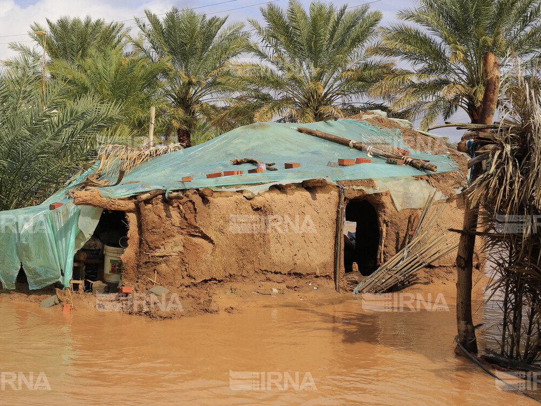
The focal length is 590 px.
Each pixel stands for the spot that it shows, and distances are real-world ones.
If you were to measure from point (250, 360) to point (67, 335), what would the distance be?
2811 millimetres

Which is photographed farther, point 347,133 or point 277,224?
point 347,133

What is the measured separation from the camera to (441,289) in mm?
11738

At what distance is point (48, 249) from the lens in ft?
33.4

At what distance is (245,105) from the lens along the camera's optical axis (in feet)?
62.8

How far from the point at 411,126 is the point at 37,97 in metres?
9.20

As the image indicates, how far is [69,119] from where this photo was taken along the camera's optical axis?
13118 millimetres

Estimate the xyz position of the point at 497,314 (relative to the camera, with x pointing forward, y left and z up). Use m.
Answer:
(10.26, -3.94, -1.93)

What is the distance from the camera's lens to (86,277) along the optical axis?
37.4 ft

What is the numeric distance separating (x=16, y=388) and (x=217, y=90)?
15275 mm

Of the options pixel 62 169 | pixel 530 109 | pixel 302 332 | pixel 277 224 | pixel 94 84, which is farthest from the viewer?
pixel 94 84

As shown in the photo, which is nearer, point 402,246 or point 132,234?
point 132,234

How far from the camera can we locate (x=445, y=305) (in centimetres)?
1061

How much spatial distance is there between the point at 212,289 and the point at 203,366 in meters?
3.05

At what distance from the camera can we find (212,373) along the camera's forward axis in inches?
271

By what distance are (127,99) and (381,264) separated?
9932 millimetres

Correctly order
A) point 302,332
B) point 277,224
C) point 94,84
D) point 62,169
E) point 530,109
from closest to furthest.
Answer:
point 530,109, point 302,332, point 277,224, point 62,169, point 94,84

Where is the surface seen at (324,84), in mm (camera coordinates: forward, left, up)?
(18435, -1688, 3726)

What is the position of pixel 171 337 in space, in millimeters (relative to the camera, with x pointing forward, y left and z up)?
(8283, 1386, -1884)

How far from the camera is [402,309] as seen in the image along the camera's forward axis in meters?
10.3

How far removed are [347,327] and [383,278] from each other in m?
2.43

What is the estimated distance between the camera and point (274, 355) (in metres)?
7.63

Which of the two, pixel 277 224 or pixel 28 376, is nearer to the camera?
pixel 28 376
